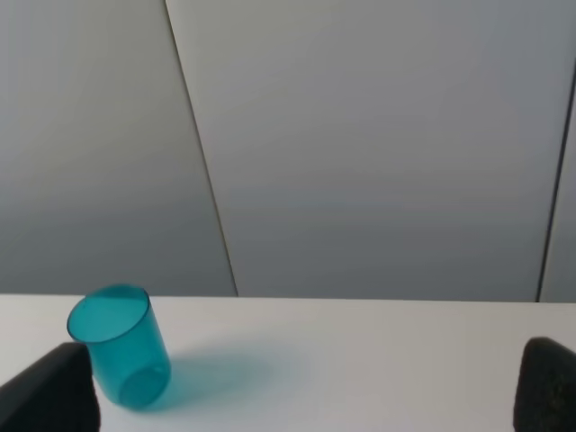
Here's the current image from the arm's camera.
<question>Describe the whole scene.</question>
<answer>A teal cup lies tipped on its side on a white surface, towards the left. Plain grey panels with dark seams stand behind it. Two dark gripper fingers poke in at the lower left and lower right corners.</answer>
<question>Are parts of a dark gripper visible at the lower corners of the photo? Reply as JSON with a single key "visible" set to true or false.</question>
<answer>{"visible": true}</answer>
<question>Distance from camera to point (215, 18) minus distance to the teal cup at pixel (121, 346): what is it (centimeters)? A rough figure will do. Write numbers in words.</question>
<answer>Eleven centimetres</answer>
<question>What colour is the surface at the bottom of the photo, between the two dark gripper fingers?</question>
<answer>The surface is white.</answer>
<question>Given point (310, 362) and point (60, 225), return the one farther from the camera.</question>
<answer>Point (60, 225)</answer>
<question>Tell me the distance from the viewpoint to point (528, 221). Give it in centimeters. A rough figure will do. Write numbers in words.</question>
<answer>Sixty-six centimetres</answer>
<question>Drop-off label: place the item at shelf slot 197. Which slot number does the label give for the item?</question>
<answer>The label gives slot 197.</answer>
